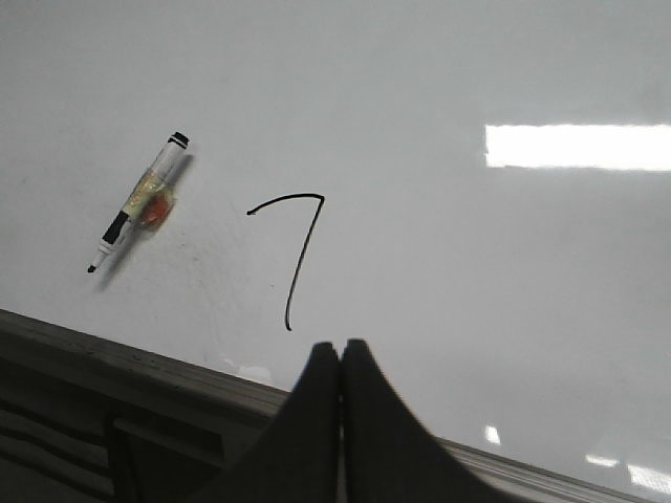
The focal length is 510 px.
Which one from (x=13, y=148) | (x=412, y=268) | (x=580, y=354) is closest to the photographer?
(x=580, y=354)

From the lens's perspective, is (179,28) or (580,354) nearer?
(580,354)

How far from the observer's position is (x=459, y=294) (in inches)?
12.89

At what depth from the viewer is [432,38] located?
0.398 metres

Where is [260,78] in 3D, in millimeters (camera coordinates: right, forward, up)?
(-69, 450, 142)

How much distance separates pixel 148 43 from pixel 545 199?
40.8cm

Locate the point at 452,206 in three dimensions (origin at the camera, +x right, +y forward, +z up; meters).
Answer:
(0.076, 0.349, 0.023)

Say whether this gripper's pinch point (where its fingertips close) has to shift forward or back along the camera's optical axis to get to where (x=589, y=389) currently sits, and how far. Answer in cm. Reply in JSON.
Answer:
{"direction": "forward", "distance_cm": 16.8}

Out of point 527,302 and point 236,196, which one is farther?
point 236,196

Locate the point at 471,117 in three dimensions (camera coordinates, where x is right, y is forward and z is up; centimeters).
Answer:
(9.3, 36.4, 8.7)

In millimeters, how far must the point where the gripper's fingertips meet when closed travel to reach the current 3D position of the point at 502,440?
214

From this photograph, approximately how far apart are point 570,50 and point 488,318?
0.192 m

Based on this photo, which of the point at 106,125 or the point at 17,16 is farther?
the point at 17,16

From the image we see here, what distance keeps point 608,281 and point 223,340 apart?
26.0 cm

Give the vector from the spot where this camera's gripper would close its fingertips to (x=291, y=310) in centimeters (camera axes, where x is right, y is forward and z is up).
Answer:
(-3.5, 25.2, -1.9)

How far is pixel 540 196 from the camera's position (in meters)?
0.329

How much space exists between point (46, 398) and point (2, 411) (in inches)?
4.03

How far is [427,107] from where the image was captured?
0.380 m

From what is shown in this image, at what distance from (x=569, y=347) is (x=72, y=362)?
1.309 ft

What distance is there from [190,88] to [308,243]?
0.673 feet

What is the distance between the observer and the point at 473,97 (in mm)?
369

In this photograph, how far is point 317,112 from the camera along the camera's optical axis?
416mm

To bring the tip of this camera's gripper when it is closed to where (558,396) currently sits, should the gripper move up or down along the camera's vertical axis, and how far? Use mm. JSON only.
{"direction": "down", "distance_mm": 55}

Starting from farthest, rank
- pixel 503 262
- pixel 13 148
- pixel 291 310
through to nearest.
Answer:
pixel 13 148 > pixel 291 310 > pixel 503 262

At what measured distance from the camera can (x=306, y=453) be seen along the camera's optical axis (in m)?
0.071

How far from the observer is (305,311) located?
0.365m

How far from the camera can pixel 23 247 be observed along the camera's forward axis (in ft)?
1.602
